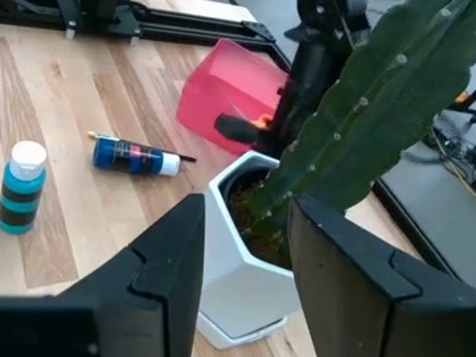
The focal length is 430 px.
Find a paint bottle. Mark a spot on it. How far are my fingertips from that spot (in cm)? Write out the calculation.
Where the fingertips would meet: at (248, 211), depth ≈ 10.9 cm
Paint bottle: at (24, 177), depth ≈ 36.1 cm
Ahead = object depth - fingertip depth = 36.1 - 10.9 = 25.2 cm
Right of the fingertips ≈ -16.4 cm
Down from the fingertips ≈ 1.5 cm
Straight-line distance = √(ahead² + right² + down²) = √(25.2² + (-16.4)² + 1.5²) = 30.1 cm
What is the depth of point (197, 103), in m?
0.600
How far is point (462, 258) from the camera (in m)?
2.192
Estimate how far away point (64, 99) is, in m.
0.559
